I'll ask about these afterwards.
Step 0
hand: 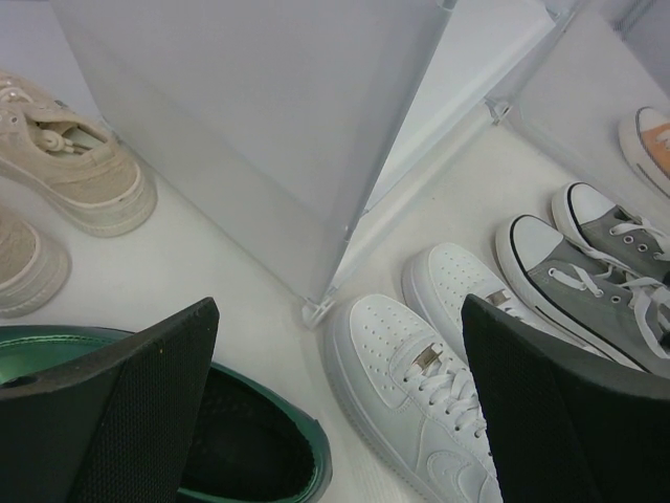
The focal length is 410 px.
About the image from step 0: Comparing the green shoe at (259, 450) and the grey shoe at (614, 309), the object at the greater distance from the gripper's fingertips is the grey shoe.
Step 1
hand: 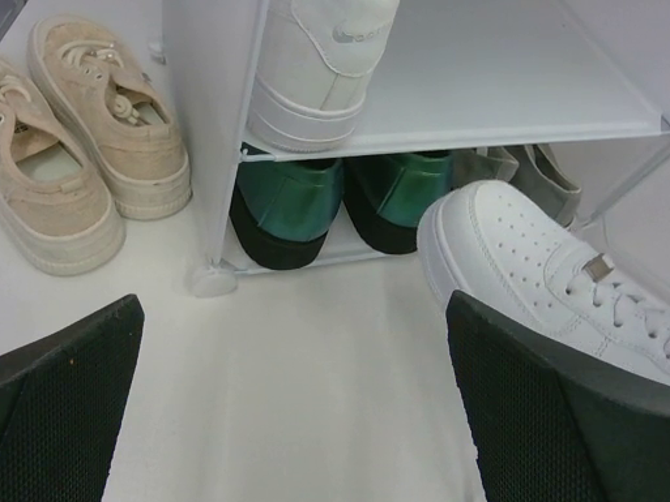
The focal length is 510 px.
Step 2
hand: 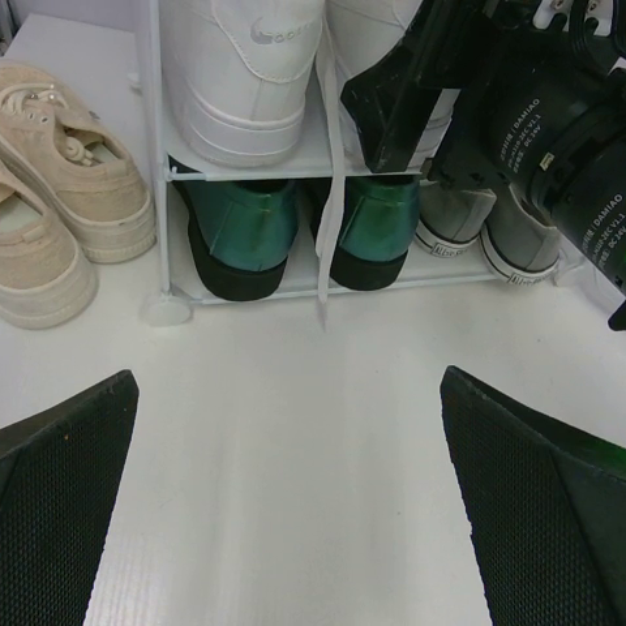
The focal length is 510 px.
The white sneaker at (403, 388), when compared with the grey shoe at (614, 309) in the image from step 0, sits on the left.
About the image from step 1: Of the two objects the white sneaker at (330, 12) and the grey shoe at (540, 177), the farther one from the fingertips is the grey shoe.
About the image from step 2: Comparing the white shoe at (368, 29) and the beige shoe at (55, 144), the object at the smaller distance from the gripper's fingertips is the white shoe.
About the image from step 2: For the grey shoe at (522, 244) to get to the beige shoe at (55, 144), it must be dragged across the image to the left.
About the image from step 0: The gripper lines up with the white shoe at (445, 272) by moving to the right.
